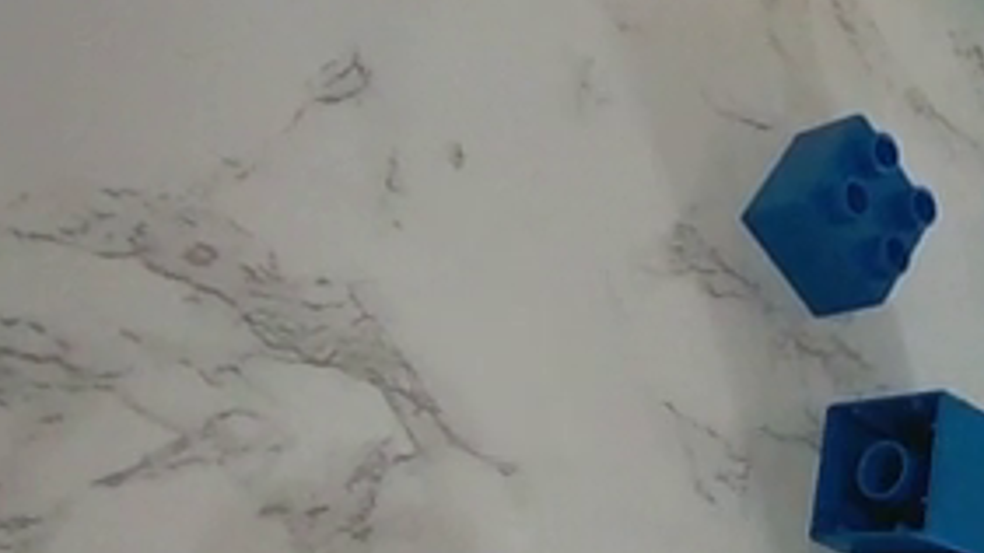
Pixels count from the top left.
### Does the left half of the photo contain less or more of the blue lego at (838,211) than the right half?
less

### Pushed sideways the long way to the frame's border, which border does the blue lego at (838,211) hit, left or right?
left

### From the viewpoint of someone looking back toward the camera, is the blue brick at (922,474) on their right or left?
left

